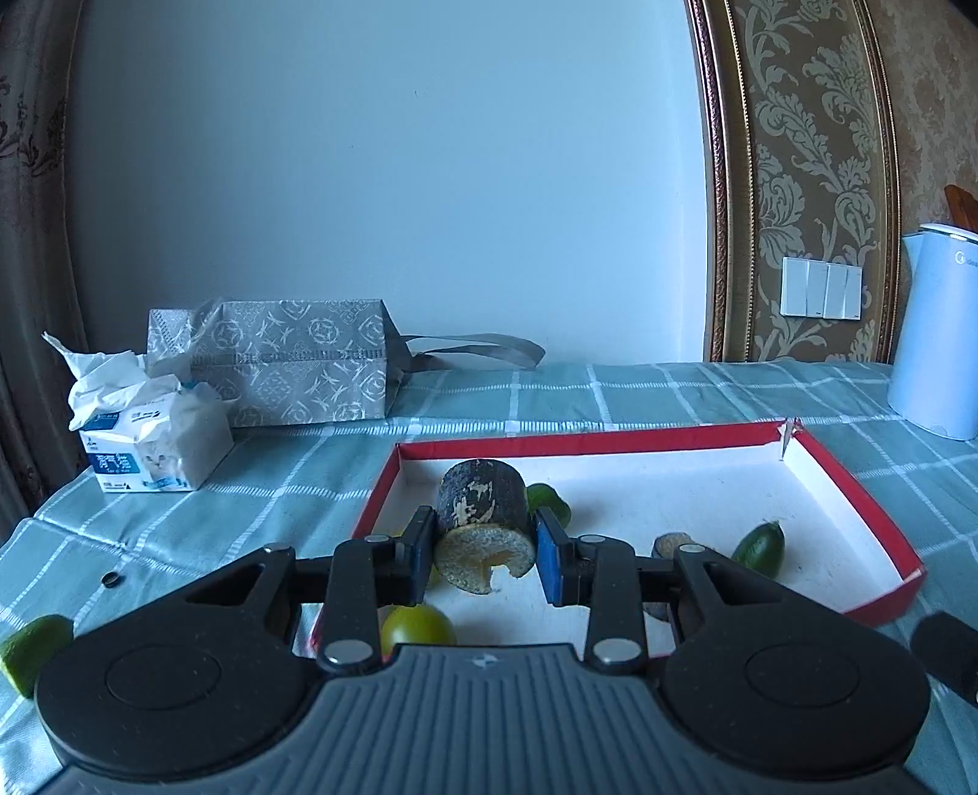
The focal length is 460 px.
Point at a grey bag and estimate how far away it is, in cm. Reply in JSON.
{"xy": [286, 366], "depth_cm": 43.2}
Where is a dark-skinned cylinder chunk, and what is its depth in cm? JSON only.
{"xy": [482, 520], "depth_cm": 12.9}
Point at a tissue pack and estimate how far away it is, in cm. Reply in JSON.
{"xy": [146, 441], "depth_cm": 30.7}
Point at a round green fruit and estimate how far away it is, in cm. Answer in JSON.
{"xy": [419, 630], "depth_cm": 17.7}
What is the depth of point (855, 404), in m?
0.400
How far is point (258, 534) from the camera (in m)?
0.284
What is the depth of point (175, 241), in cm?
68.0
